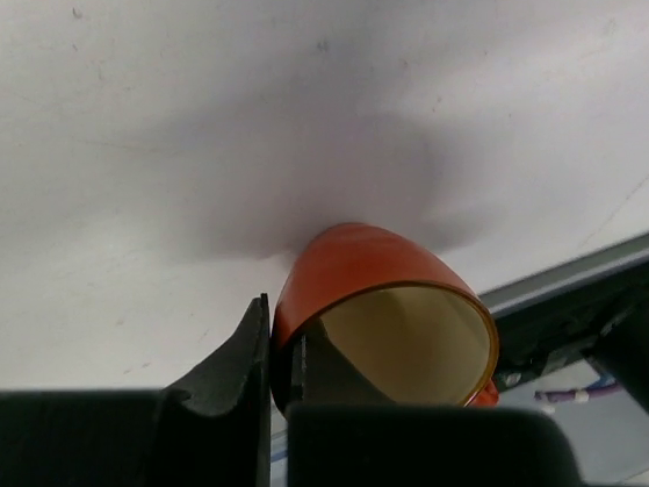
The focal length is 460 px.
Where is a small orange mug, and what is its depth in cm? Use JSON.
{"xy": [392, 307], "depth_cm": 15.5}
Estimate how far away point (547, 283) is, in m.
0.233
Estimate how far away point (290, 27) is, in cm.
11.8
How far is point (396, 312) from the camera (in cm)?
15.4
